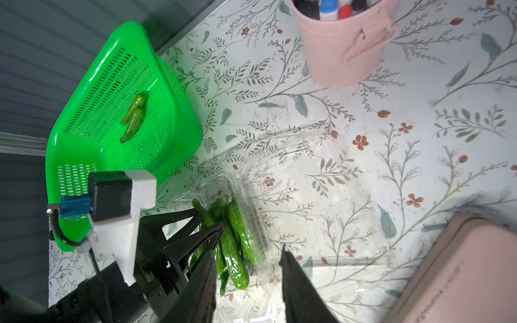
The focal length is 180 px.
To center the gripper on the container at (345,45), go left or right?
right
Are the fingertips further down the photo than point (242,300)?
no
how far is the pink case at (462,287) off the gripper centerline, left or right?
18.2 cm right
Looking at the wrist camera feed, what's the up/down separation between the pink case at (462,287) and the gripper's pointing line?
7.5 cm down
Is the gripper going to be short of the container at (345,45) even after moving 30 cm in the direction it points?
no
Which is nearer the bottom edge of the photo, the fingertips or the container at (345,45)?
the fingertips
